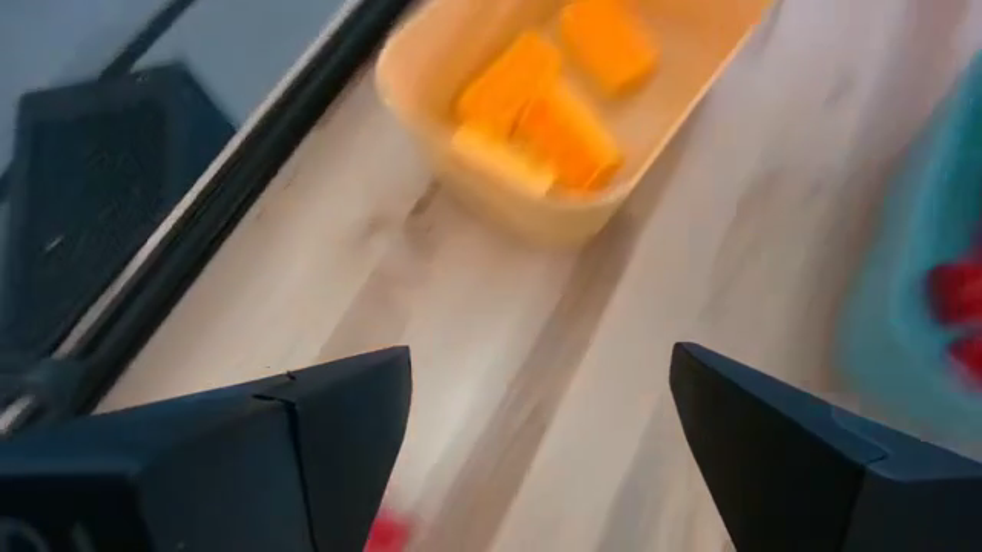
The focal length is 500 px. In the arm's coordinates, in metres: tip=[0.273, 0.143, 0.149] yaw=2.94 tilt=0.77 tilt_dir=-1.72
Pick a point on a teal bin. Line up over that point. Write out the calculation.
Teal bin: pixel (901, 374)
Spot straight below the gripper: (533, 442)
Gap right in the image ≈ 0.153 m
Gap up in the image ≈ 0.019 m
Image right, in the arm's axes = (cos(yaw), sin(yaw)) = (cos(2.94), sin(2.94)) = (-0.980, 0.200)
Image up, in the arm's axes = (-sin(yaw), cos(yaw)) = (-0.200, -0.980)
Move = gap right · image right + gap up · image up = 0.153 · (-0.980, 0.200) + 0.019 · (-0.200, -0.980) = (-0.154, 0.012) m
Target = tip + move = (0.273, 0.143) + (-0.154, 0.012) = (0.119, 0.155) m
Length of the move = √((-0.154)² + 0.012²) = 0.154 m
Lined up already (within 0.02 m)? 0.154 ≥ 0.02, so no
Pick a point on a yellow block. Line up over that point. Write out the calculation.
Yellow block: pixel (493, 100)
Spot straight below the gripper: (533, 442)
Gap right in the image ≈ -0.018 m
Gap up in the image ≈ 0.199 m
Image right, in the arm's axes = (cos(yaw), sin(yaw)) = (cos(2.94), sin(2.94)) = (-0.980, 0.200)
Image up, in the arm's axes = (-sin(yaw), cos(yaw)) = (-0.200, -0.980)
Move = gap right · image right + gap up · image up = -0.018 · (-0.980, 0.200) + 0.199 · (-0.200, -0.980) = (-0.022, -0.199) m
Target = tip + move = (0.273, 0.143) + (-0.022, -0.199) = (0.251, -0.056) m
Length of the move = √((-0.022)² + (-0.199)²) = 0.200 m
Lined up already (within 0.02 m)? 0.200 ≥ 0.02, so no
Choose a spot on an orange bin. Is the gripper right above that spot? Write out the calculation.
Orange bin: pixel (445, 45)
Spot straight below the gripper: (533, 442)
Gap right in the image ≈ -0.043 m
Gap up in the image ≈ 0.208 m
Image right, in the arm's axes = (cos(yaw), sin(yaw)) = (cos(2.94), sin(2.94)) = (-0.980, 0.200)
Image up, in the arm's axes = (-sin(yaw), cos(yaw)) = (-0.200, -0.980)
Move = gap right · image right + gap up · image up = -0.043 · (-0.980, 0.200) + 0.208 · (-0.200, -0.980) = (0.001, -0.212) m
Target = tip + move = (0.273, 0.143) + (0.001, -0.212) = (0.274, -0.069) m
Length of the move = √(0.001² + (-0.212)²) = 0.212 m
Lined up (within 0.02 m)? 0.212 ≥ 0.02, so no
